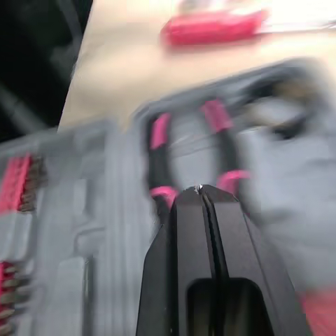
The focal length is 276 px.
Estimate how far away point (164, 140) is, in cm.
17.8
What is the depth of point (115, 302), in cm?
12.9
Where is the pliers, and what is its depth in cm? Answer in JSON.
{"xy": [228, 151], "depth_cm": 16.2}
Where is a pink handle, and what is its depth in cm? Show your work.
Position in the image: (213, 27)
Edge pixels: (161, 31), (263, 24)
Apparent size = √((263 − 161)² + (31 − 24)²) = 102 px
Actual size ≈ 8.7 cm
Distance from the camera = focal length × actual size ÷ apparent size = 276 × 8.7 ÷ 102 = 23.5 cm
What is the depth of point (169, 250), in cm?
6.6
